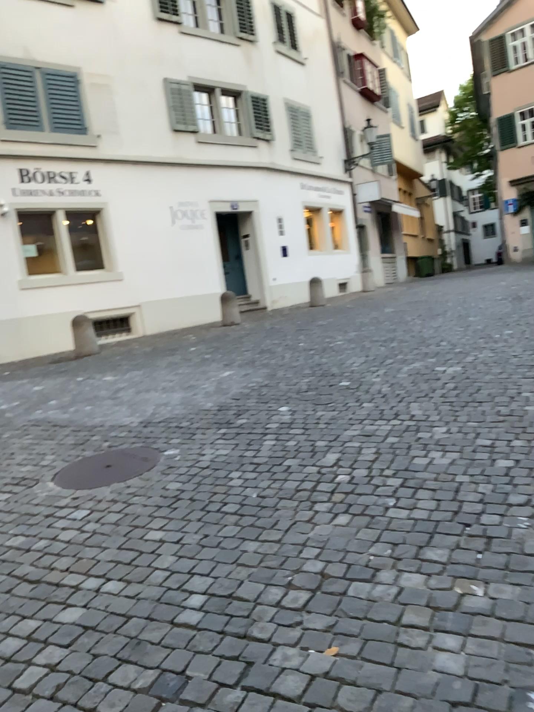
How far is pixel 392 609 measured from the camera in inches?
83.9

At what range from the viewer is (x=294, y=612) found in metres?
2.21

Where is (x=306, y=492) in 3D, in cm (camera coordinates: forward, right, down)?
(326, 22, 79)

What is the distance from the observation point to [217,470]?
3811 mm

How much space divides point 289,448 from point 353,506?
106cm

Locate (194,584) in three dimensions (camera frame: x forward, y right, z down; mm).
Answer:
(2506, -299, 991)

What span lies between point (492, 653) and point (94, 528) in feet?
6.90

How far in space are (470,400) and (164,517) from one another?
237 cm

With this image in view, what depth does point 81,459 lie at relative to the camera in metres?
4.40

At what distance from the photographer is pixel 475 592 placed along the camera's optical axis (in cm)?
215

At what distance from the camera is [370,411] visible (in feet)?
14.7

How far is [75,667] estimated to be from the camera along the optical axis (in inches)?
82.4

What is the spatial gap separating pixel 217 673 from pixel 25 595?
3.76ft

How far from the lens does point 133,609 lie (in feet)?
7.86

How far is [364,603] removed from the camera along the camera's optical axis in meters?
2.19

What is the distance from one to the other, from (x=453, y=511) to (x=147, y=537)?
1493 millimetres

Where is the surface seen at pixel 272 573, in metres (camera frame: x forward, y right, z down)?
(2.50, 0.03, 0.94)
